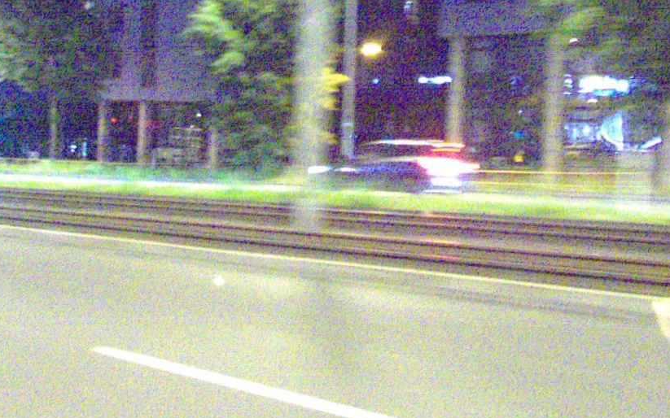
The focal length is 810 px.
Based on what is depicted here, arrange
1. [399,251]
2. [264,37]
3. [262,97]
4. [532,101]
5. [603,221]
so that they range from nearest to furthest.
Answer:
[399,251] < [603,221] < [262,97] < [264,37] < [532,101]

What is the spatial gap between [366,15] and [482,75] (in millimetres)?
24604

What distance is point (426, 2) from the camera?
71131 mm

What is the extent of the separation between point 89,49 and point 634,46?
2747cm

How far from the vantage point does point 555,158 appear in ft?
128

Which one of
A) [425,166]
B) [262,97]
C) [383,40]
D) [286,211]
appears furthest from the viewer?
[383,40]

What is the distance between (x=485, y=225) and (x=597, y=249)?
3245 mm

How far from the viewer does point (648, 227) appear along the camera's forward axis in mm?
13196

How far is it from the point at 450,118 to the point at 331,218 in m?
38.5

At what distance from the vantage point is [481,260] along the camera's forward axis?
968cm

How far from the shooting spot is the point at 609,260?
929cm

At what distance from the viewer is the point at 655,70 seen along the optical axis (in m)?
26.7

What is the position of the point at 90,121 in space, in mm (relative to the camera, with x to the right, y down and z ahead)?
(-23216, -7921, 74698)

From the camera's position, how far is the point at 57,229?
1172cm

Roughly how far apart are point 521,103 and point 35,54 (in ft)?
81.4

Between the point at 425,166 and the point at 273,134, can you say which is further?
the point at 273,134

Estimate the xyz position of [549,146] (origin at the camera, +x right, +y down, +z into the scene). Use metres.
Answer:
(9.73, -2.85, 39.25)

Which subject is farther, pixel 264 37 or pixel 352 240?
pixel 264 37

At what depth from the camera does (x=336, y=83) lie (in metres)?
31.6

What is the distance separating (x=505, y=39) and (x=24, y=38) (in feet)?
79.7

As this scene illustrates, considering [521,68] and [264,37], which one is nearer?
[264,37]

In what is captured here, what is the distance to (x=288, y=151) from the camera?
3295 centimetres

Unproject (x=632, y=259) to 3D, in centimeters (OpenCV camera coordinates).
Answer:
(302, 48, 908)
